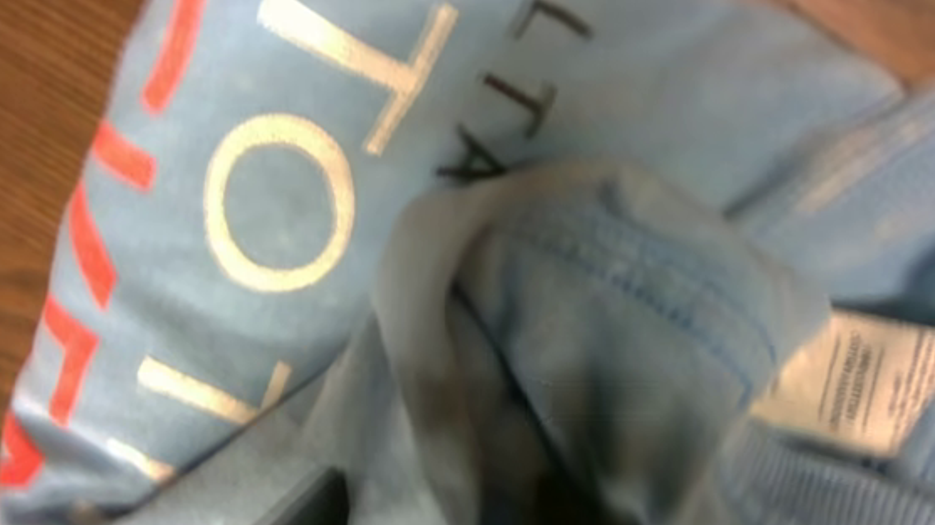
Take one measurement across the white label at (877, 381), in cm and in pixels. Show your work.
Real span ≈ 2.6 cm
Edge pixels: (815, 337), (920, 411)
Span in pixels = √((920 - 815)² + (411 - 337)²) = 128 px
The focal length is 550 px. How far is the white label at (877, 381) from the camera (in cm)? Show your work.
Distance from the camera = focal length · real span / span in pixels = 550 · 2.6 / 128 = 11.2 cm
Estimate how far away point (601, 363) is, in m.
0.10
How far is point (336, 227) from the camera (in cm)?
11.8
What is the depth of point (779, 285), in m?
0.11
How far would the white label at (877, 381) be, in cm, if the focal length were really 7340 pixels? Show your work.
Distance from the camera = focal length · real span / span in pixels = 7340 · 2.6 / 128 = 149.1 cm
